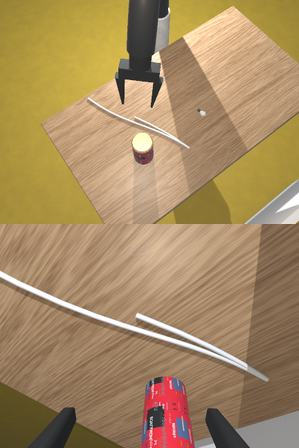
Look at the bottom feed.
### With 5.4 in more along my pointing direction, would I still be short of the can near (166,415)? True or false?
false

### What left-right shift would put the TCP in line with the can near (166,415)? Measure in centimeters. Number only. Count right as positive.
2.8

